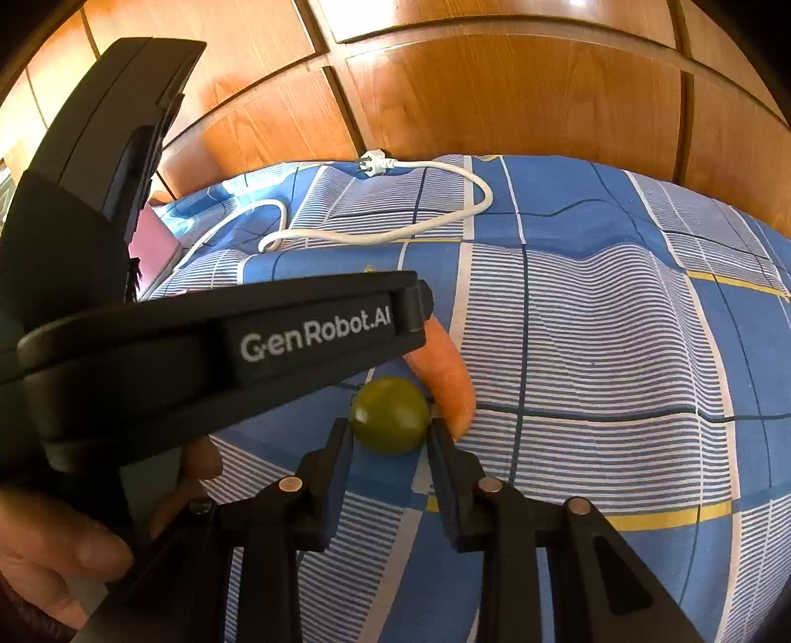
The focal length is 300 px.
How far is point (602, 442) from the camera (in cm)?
10.3
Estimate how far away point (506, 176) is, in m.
0.23
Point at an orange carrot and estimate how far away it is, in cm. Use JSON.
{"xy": [438, 362], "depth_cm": 13.1}
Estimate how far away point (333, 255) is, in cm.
19.9
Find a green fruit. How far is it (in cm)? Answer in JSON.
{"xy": [391, 416], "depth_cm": 11.3}
